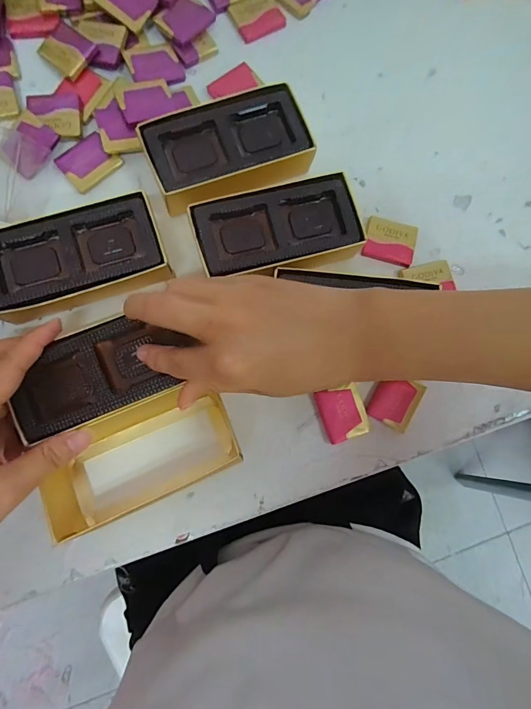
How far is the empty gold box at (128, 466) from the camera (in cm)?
25.1
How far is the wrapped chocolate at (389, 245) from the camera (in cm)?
29.5
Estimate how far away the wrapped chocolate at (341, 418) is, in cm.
27.3
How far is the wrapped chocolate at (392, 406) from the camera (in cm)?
27.6
